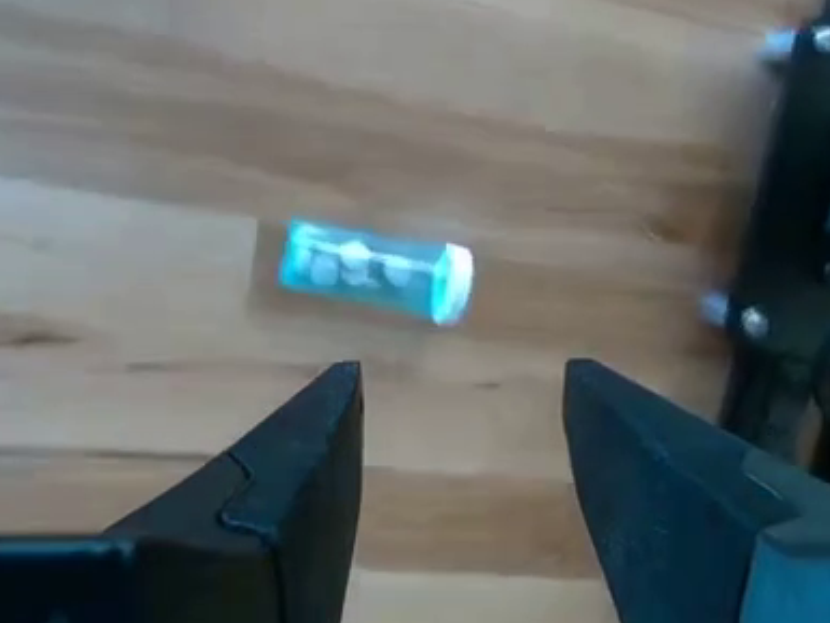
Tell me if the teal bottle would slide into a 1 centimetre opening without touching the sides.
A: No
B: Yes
A
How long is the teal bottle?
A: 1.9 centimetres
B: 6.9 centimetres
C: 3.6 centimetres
B
